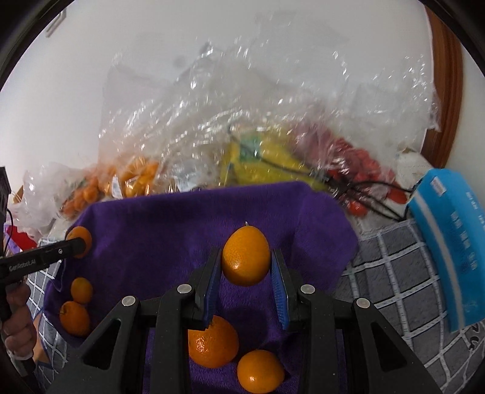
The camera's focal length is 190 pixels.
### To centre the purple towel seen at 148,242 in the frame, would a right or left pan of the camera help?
Left

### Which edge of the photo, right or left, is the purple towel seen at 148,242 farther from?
Right

